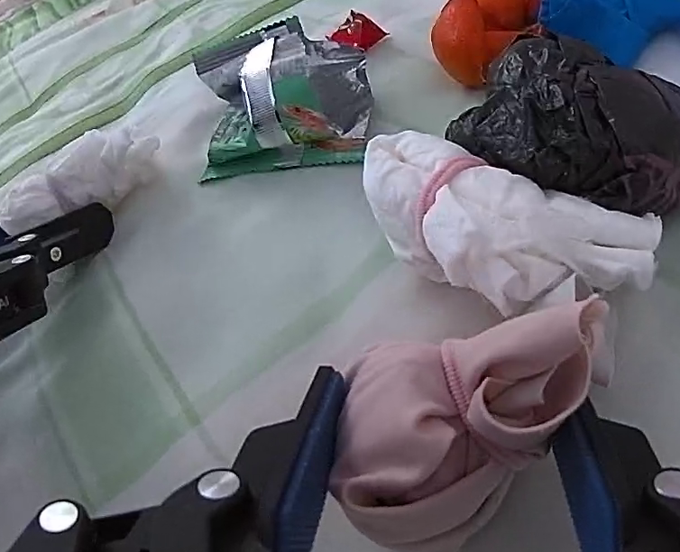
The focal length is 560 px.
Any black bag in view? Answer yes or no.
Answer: yes
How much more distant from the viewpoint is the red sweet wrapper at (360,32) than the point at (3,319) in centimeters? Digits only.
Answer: 11.2
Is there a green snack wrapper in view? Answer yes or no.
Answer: yes
